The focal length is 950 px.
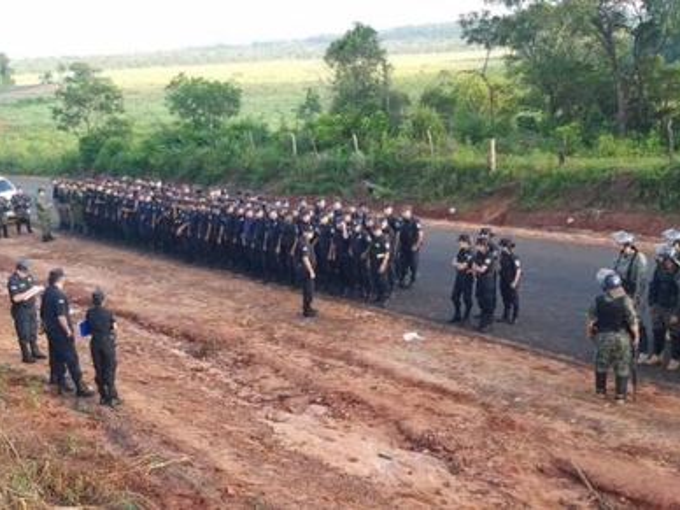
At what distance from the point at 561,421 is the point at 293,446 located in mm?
2957

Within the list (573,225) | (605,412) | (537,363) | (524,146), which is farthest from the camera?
(524,146)

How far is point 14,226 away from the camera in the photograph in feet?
92.9

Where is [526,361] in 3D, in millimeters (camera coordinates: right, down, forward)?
(2470, 1415, 12508)

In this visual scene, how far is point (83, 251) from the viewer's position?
77.6ft

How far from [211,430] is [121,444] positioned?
104 centimetres

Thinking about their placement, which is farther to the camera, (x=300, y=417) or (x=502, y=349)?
(x=502, y=349)

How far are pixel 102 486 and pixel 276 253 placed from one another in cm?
998

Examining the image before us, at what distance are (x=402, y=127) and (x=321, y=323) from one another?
1732 centimetres

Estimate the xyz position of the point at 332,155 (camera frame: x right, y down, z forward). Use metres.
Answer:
(-0.25, -3.22, 30.45)

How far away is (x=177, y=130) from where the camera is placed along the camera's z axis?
3997cm

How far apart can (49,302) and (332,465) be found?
4231mm

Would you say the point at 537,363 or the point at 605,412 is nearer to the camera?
the point at 605,412

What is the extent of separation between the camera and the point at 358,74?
37187 mm

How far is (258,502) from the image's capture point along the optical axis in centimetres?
847

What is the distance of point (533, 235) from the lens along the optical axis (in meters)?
21.6

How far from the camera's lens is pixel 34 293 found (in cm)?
1312

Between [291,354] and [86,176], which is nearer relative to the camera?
[291,354]

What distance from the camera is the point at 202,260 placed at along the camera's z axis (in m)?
21.1

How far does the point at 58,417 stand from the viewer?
1073cm

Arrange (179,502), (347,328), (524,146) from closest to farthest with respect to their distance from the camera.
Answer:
1. (179,502)
2. (347,328)
3. (524,146)

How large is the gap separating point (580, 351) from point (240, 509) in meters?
6.07

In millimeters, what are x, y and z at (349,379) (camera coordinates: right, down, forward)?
(126, 1622, 12320)
